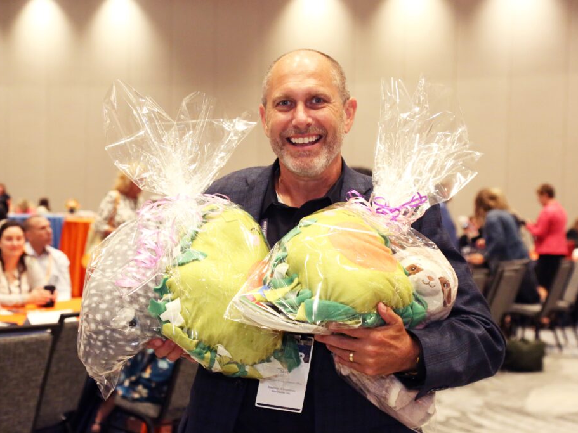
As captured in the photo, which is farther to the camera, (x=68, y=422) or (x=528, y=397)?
(x=528, y=397)

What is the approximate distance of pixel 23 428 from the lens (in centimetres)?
280

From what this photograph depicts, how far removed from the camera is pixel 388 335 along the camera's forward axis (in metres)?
1.20

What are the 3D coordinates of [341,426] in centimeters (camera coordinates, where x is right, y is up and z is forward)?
(10, -42, 137)

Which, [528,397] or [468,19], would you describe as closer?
[528,397]

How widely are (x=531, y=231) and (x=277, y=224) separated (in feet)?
25.1

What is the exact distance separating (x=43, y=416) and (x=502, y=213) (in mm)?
5001

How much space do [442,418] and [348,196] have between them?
3.52 m

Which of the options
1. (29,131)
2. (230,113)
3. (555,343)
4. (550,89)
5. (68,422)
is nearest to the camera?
(230,113)

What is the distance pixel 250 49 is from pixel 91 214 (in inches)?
205

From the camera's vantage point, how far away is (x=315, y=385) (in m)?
1.39

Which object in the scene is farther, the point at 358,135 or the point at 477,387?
the point at 358,135

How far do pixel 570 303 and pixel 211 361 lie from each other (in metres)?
6.81

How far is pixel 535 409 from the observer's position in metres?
4.88

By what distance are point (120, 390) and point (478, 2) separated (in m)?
11.0

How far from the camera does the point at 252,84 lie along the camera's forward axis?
1299 cm

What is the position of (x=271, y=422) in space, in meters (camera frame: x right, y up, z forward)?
(-0.04, -0.43, 1.43)

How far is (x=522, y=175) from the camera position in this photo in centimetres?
1201

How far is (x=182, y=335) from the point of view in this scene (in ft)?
4.01

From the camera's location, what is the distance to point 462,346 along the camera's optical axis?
4.40 feet

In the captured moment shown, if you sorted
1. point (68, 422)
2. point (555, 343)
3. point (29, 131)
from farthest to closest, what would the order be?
point (29, 131) → point (555, 343) → point (68, 422)

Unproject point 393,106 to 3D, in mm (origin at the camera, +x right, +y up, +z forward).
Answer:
(231, 243, 1527)

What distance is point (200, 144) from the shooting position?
156cm
